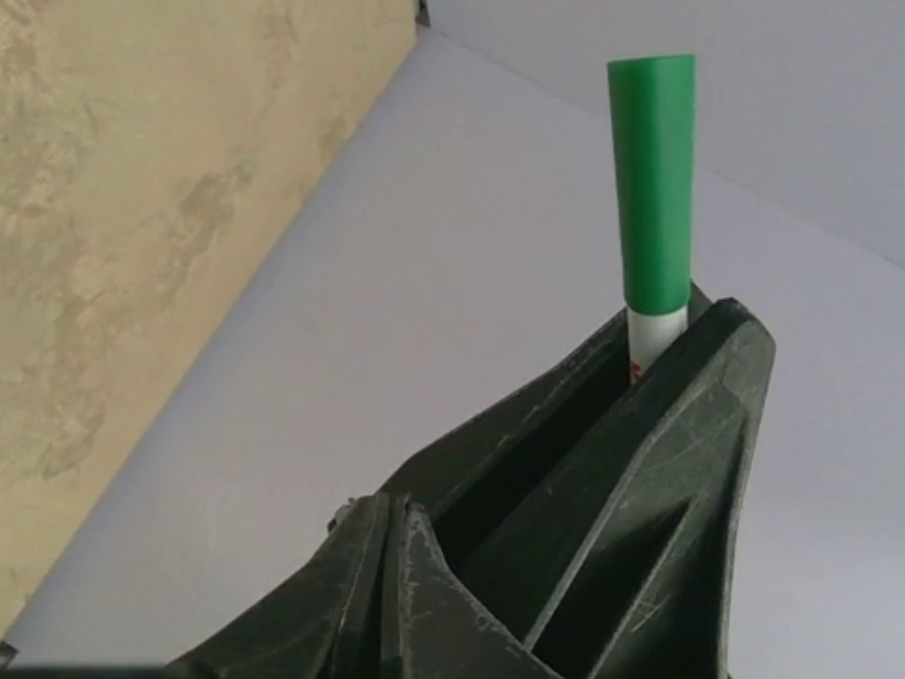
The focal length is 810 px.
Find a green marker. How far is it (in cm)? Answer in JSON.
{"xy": [647, 83], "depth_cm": 11.8}
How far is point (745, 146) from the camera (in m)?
0.760
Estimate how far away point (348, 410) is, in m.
0.755
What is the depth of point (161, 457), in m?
0.746
